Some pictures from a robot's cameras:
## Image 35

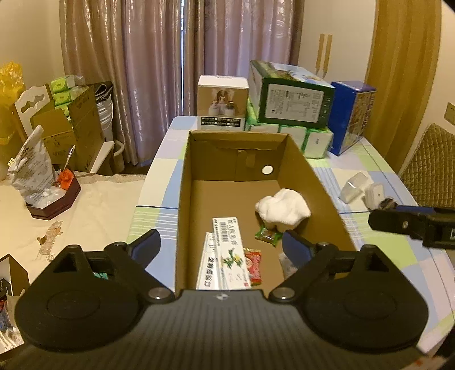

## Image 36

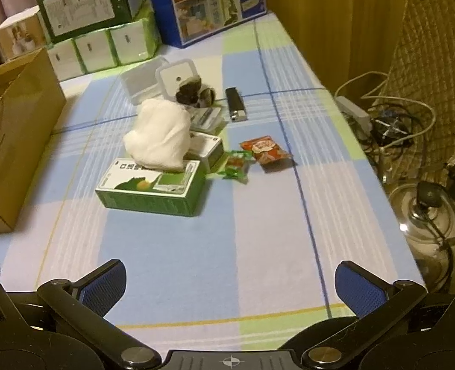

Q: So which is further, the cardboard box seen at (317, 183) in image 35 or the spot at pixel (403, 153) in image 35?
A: It's the spot at pixel (403, 153) in image 35.
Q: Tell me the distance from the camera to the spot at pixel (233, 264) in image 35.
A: About 27.7 cm.
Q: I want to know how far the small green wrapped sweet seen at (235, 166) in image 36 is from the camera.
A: I'd say 36.9 cm.
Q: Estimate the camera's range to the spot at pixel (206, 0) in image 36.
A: It's 63.7 cm away.
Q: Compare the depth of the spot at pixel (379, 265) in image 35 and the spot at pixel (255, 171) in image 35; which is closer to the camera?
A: The spot at pixel (379, 265) in image 35 is closer to the camera.
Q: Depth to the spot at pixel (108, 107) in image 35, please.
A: Roughly 126.5 cm.
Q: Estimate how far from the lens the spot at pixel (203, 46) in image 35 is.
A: 124.8 cm, roughly.
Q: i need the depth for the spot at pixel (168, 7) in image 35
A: I'd say 104.4 cm.
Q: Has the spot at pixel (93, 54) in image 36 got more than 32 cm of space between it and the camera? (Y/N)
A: Y
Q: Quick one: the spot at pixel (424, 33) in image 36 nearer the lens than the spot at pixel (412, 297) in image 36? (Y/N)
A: N
